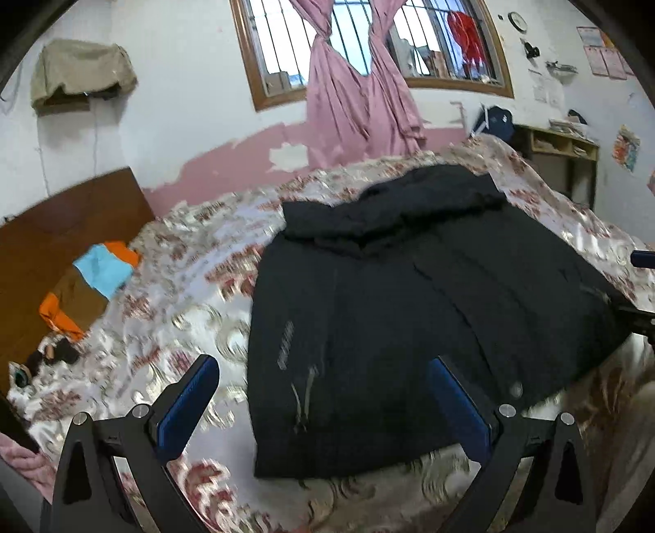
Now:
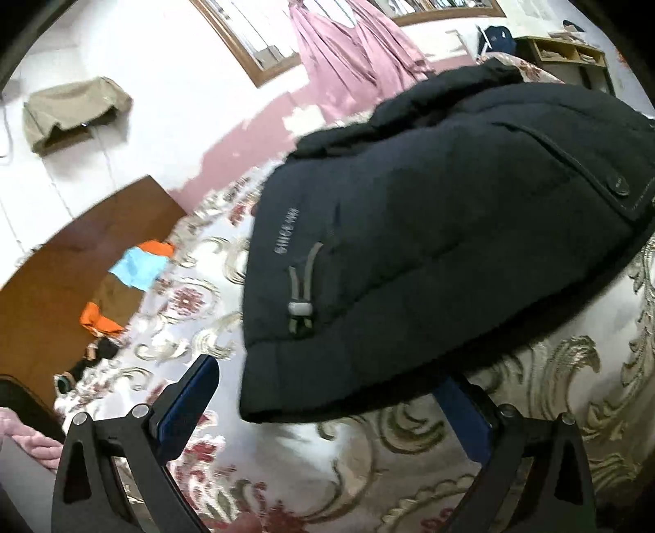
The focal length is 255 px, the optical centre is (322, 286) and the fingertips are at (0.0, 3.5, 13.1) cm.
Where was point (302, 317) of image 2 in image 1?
[302, 425]
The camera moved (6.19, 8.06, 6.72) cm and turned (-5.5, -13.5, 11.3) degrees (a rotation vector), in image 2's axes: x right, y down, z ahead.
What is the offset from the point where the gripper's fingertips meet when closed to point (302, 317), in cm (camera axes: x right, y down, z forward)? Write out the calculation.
In image 1: (302, 425)
Lens distortion: noticeable, but triangulation still works here
With the camera's turn undone = (302, 425) rotated by (5.5, 13.5, -11.3) degrees = (386, 393)
Parallax in x = 386 − 302 = 84 px
Pixels from centre = 386 − 322 = 64 px
Depth = (focal length × move right − pixels from centre × move ahead) / parallax = (255 × 6.19 − 64 × 6.72) / 84 = (1578.45 − 430.08) / 84 = 1148.37 / 84 = 13.7 cm
Right of the camera = (x − centre x) × depth / focal length = (302 − 322) × 13.7 / 255 = -1.1 cm
Down from the camera = (y − centre y) × depth / focal length = (317 − 286) × 13.7 / 255 = 1.7 cm
Offset = (right, down, depth) − fingertips = (-1.1, 1.7, 13.7) − (0.0, 3.5, 13.1) = (-1.1, -1.8, 0.6) cm
Is that point where the fingertips would close? maybe
